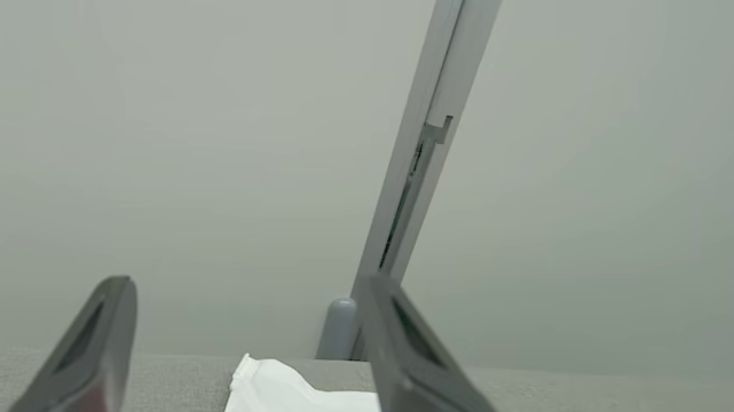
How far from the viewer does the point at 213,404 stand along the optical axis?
1.154ft

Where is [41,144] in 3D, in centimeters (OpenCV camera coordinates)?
(-35.1, -6.9, 56.5)

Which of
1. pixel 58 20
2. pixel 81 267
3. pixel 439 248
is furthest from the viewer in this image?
pixel 439 248

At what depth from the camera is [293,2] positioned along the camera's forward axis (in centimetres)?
59.4

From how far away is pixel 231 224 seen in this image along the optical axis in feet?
2.189

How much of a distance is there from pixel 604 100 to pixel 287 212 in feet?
1.325

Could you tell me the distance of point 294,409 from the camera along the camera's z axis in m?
0.359

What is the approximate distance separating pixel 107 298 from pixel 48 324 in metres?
0.670

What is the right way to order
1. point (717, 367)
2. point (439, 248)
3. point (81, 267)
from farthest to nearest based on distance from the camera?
point (717, 367) > point (439, 248) > point (81, 267)

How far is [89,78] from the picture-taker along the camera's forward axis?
0.556 meters

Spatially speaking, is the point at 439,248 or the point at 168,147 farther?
the point at 439,248

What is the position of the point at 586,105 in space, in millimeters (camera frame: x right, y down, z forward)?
(261, -118, 741)

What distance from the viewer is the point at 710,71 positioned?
0.770 metres

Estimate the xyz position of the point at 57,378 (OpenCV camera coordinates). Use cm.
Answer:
(-4.4, 2.5, 7.3)

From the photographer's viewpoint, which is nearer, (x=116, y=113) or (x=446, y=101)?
(x=116, y=113)

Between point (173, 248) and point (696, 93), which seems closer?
point (173, 248)

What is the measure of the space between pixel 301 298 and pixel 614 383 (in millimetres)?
370

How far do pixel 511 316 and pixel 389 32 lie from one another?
0.444 m

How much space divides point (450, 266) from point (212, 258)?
0.319 m

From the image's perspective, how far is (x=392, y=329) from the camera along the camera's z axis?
0.293 feet

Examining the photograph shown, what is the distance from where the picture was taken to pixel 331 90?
0.641m

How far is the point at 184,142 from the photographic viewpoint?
612 mm

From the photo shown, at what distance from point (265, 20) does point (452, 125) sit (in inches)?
9.94
